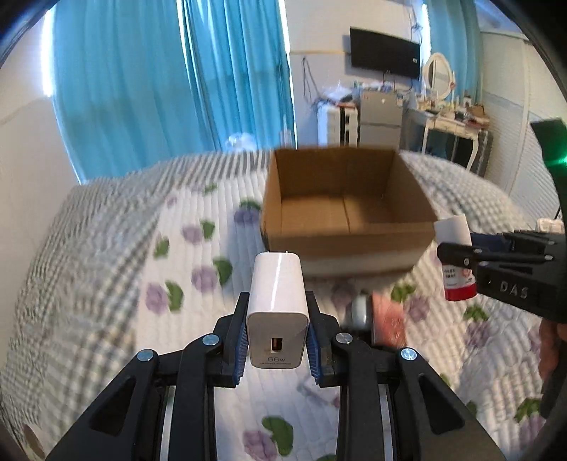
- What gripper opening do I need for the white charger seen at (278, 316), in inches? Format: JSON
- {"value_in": 1.0}
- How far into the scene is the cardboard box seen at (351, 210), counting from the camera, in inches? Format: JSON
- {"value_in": 14.7}
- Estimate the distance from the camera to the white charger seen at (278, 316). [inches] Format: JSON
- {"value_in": 3.3}
